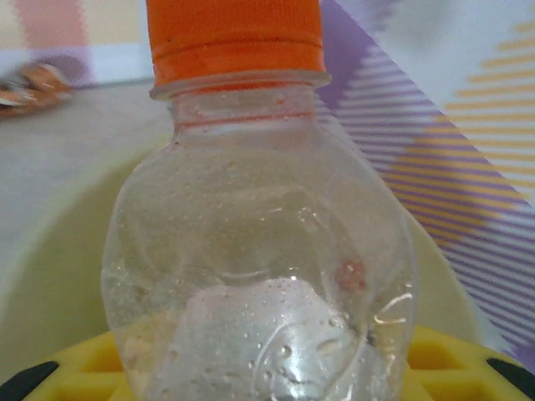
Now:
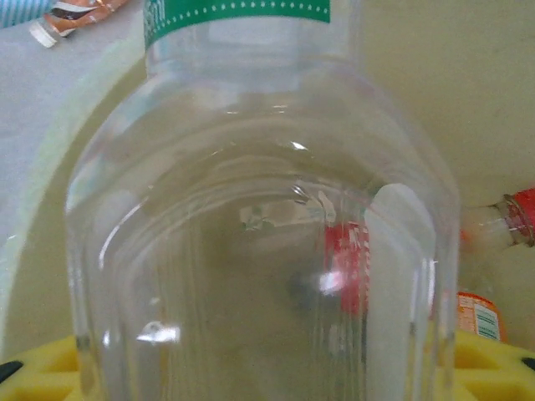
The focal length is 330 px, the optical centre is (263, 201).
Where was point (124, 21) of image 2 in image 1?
[51, 117]
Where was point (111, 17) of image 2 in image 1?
[41, 113]
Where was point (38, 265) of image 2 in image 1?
out of view
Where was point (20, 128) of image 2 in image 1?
out of view
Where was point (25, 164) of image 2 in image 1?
out of view
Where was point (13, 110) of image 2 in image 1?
out of view
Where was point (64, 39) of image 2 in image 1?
out of view
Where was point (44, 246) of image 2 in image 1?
out of view
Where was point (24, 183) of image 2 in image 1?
out of view
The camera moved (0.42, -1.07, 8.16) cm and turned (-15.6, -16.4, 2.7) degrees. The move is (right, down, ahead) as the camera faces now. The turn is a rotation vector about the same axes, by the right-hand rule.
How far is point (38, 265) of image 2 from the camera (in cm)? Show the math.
Same point in image 1: out of view, so can't triangulate
Depth by eye ≈ 39.2 cm
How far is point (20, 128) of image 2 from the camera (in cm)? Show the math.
Same point in image 1: out of view, so can't triangulate
Depth by eye ≈ 44.8 cm
